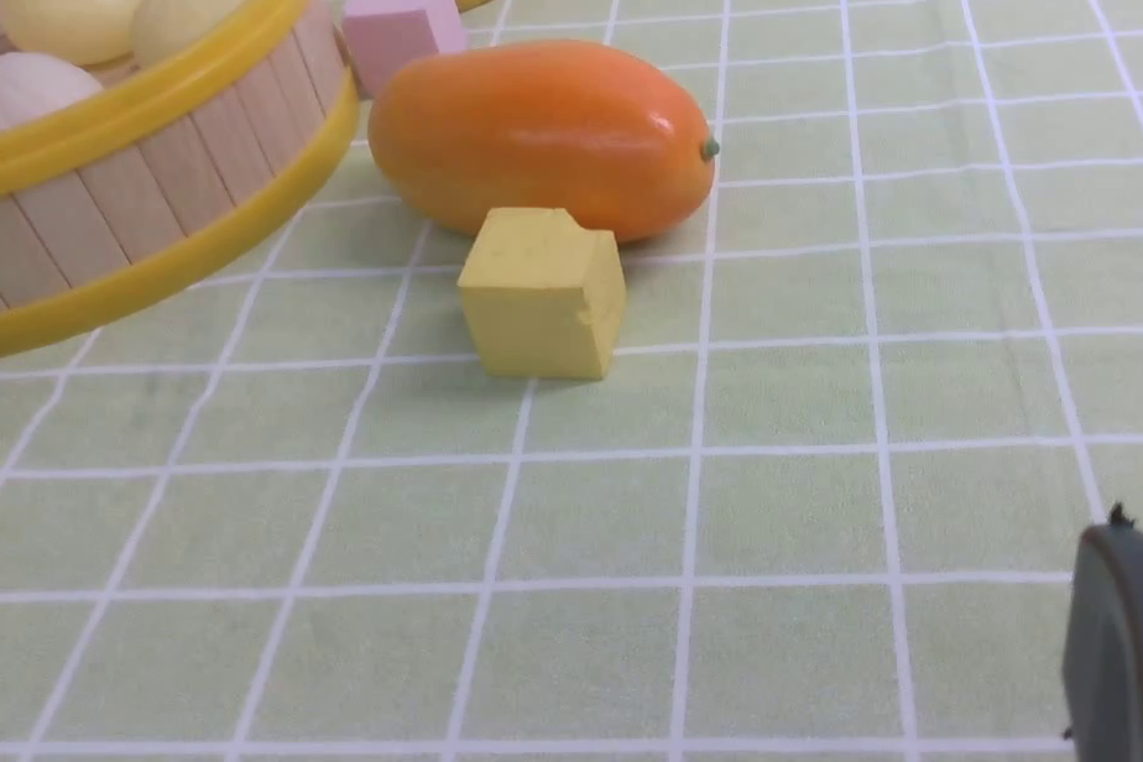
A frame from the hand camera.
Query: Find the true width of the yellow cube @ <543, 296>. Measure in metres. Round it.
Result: Approximately 0.05 metres.
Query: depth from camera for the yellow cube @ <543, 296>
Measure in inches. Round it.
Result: It's about 12 inches away.
